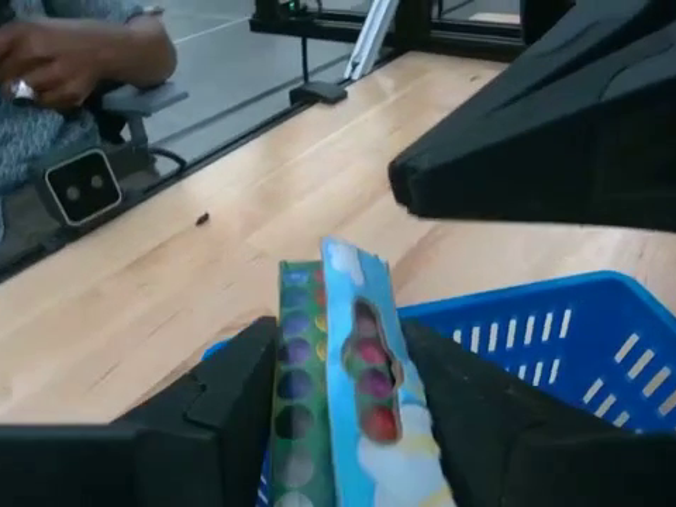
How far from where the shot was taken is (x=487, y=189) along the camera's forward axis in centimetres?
9.2

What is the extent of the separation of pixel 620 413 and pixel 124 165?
326 mm

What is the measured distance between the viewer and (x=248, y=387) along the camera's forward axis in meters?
0.071

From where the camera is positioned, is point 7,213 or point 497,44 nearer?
point 497,44

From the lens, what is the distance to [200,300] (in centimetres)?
25.1

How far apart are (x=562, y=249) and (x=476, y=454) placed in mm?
228

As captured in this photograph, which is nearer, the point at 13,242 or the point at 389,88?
the point at 389,88

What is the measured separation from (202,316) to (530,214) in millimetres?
190

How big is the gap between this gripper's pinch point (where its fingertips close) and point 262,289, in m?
0.153

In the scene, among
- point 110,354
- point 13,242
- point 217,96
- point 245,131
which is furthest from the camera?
point 217,96

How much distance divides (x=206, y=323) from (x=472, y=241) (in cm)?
16.1

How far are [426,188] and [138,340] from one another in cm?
19.4

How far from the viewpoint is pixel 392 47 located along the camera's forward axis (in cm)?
55.7

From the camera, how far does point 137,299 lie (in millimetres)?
255

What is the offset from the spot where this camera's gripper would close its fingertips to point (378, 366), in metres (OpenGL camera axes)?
(0.005, -0.001, 0.028)

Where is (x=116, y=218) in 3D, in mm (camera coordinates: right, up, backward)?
(-162, 25, -320)

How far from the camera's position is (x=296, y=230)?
0.297 metres

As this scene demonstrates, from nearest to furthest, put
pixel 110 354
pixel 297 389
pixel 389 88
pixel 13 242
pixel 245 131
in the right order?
pixel 297 389, pixel 110 354, pixel 245 131, pixel 389 88, pixel 13 242

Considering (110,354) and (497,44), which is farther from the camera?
(497,44)

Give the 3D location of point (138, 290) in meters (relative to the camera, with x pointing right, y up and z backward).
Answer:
(-0.118, -0.022, -0.260)

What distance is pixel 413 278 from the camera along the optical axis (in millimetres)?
257

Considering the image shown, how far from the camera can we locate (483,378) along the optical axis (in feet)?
0.247

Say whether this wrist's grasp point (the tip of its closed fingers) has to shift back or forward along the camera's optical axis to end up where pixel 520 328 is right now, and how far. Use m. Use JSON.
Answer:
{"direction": "forward", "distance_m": 0.060}

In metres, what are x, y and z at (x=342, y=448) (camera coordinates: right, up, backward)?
(0.001, -0.029, -0.069)

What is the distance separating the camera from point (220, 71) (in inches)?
112.84

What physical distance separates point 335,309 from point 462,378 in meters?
0.027

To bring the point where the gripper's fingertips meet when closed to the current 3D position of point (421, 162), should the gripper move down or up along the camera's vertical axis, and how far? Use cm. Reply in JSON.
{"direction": "up", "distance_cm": 3.7}
